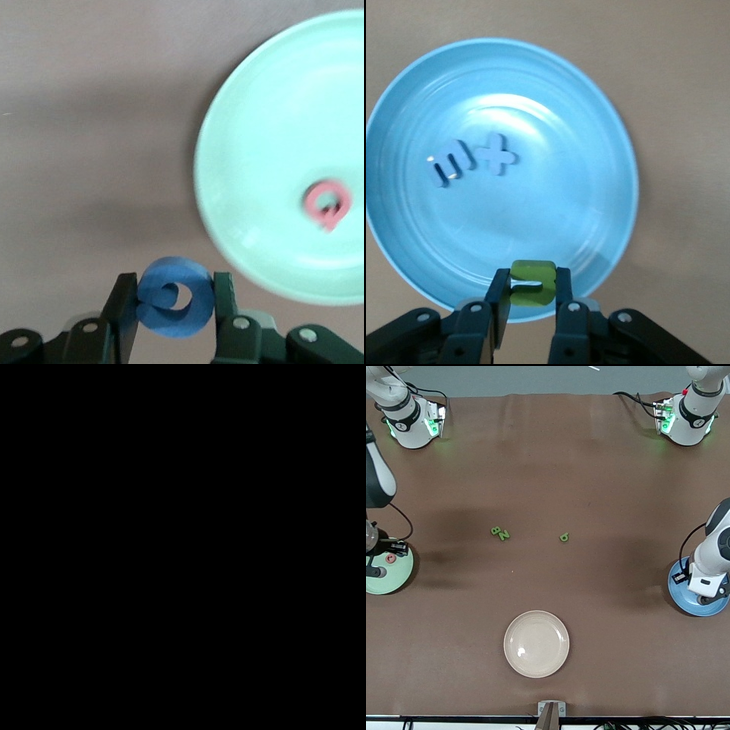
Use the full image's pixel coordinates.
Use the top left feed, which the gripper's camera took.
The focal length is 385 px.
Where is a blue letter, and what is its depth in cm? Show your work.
Pixel: (174, 297)
Edges: (175, 257), (175, 337)
Span in pixels = 337 - 257 = 80 px
Real span ≈ 3.1 cm
Distance from the camera = focal length * real span / span in pixels = 385 * 3.1 / 80 = 14.9 cm
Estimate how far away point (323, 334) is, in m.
0.107
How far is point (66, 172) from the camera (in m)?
0.282
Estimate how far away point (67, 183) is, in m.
0.284
